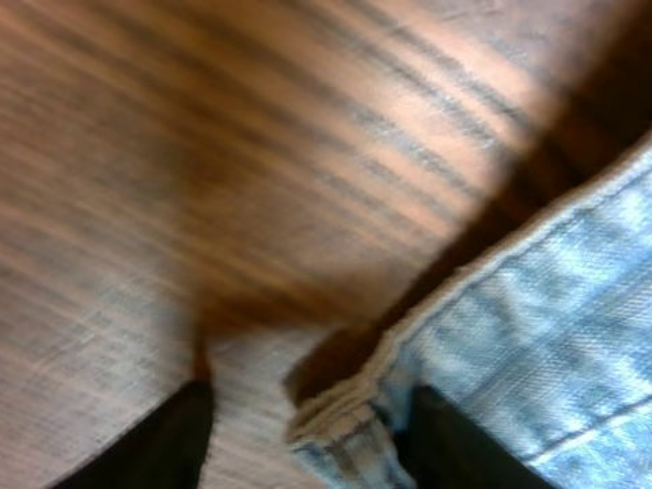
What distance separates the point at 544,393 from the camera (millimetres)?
100 mm
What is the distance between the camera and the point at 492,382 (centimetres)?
9.9 cm
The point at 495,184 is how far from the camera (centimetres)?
8.5 cm
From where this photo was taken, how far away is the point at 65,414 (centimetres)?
9.3 cm
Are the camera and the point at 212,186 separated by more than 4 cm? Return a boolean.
True
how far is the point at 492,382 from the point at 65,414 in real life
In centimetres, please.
9.4 cm
